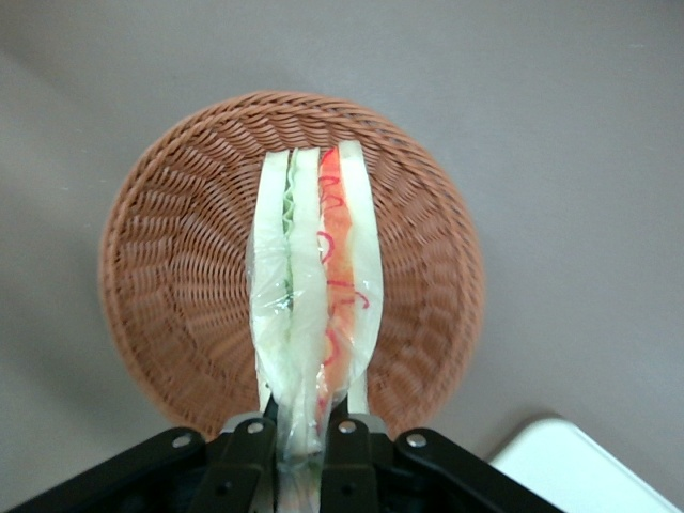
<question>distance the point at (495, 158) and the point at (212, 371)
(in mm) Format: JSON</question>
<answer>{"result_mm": 305}</answer>
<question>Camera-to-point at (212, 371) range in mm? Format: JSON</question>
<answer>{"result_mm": 369}</answer>
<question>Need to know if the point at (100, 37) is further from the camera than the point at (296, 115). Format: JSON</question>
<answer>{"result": true}</answer>
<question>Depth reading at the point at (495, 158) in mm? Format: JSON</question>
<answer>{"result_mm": 339}</answer>
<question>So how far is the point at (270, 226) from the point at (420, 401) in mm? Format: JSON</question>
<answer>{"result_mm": 222}</answer>
